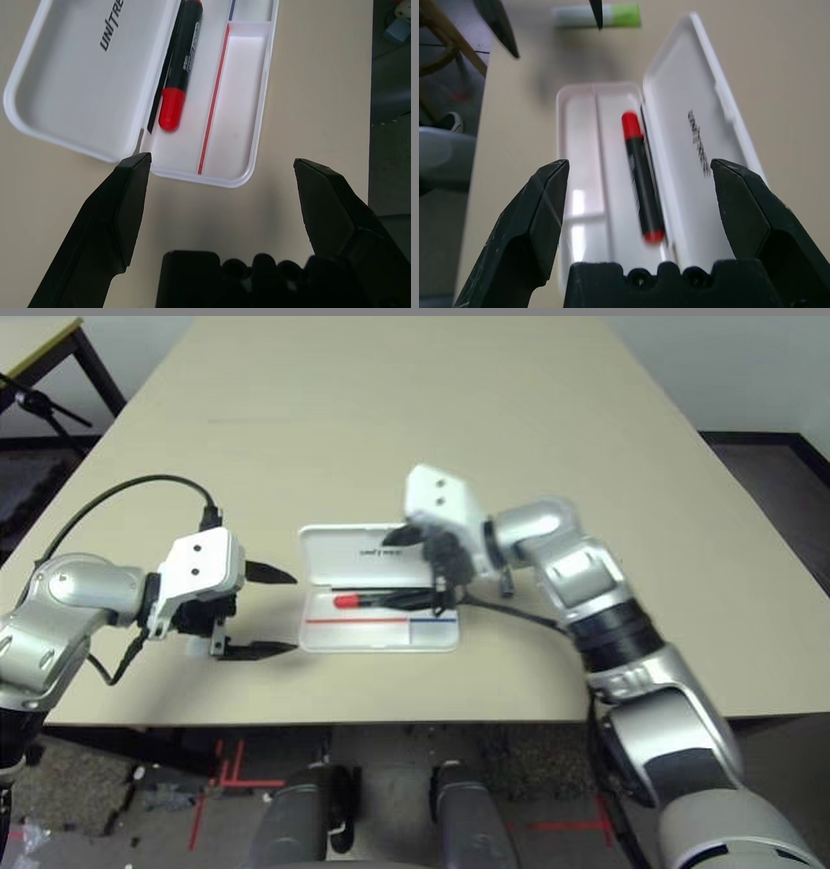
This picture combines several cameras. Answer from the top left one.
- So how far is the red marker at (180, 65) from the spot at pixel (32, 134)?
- 11.9 centimeters
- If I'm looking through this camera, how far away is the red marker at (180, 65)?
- 20.5 centimeters
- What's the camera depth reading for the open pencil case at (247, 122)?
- 19.3 centimeters
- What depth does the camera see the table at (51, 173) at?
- 21.6 centimeters
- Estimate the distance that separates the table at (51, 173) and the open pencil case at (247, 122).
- 17.1 centimeters
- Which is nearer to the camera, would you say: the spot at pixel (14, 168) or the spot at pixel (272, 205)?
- the spot at pixel (272, 205)
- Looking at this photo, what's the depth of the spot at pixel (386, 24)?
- 98.2 centimeters
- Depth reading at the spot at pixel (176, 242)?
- 17.8 centimeters
